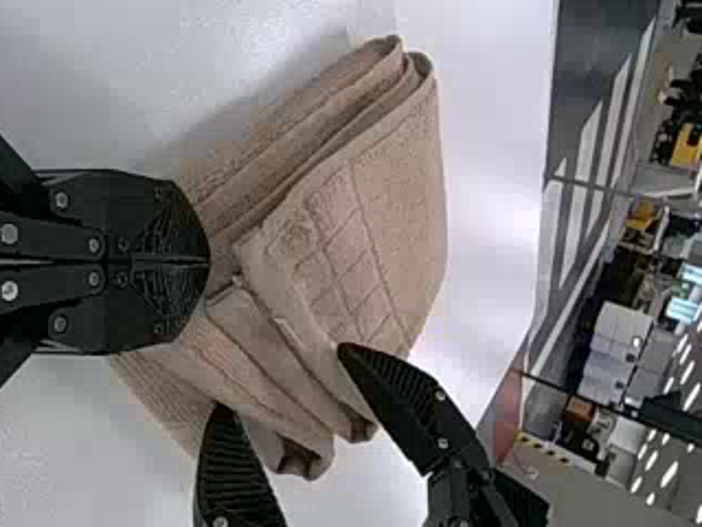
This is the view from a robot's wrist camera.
Input: What's the as-the-crow-flies distance from the surface at [604, 106] to the surface at [674, 102], in metres? Round it.
Output: About 3.1 metres.
Input: depth of the surface at [615, 455] relative to the surface at [696, 427], how much more
I need it in metres. Round it.
Output: Roughly 3.1 metres.
Input: I'm wondering how far the surface at [696, 427] is from the surface at [652, 99]. I need it in metres. Round it.
Output: Just about 4.4 metres.
Input: I want to know how far the surface at [621, 66] is from the camera. I need it in metres. Round it.
Output: 4.6 metres from the camera.
Input: In this picture, how far from the camera is the surface at [117, 481], in metres? Round it.
Output: Roughly 0.2 metres.
Input: Quick one: depth of the surface at [652, 99], in metres? Round it.
Output: Somewhere near 6.3 metres.
Input: need distance the surface at [615, 455] to the surface at [117, 481]
I need it in metres. Round it.
Output: My estimate is 8.6 metres.
Input: What's the distance from my viewpoint to the surface at [604, 106], in metres? Round it.
Output: 4.4 metres.
